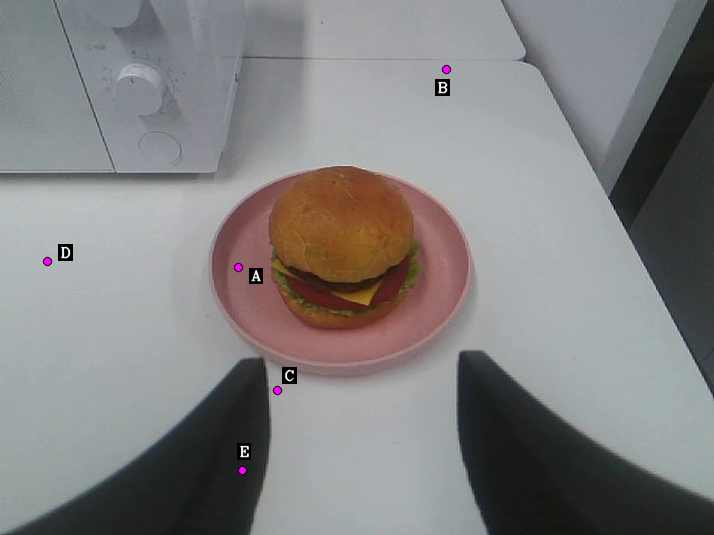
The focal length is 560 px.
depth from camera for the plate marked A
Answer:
Roughly 44.7 cm.
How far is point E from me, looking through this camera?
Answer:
Roughly 9.3 cm from the viewpoint.
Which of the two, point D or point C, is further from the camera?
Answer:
I think point D.
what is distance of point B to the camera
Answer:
That's 69.2 cm.
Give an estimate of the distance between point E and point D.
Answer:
Just about 43.5 cm.
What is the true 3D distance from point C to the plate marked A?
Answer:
10.9 cm or so.
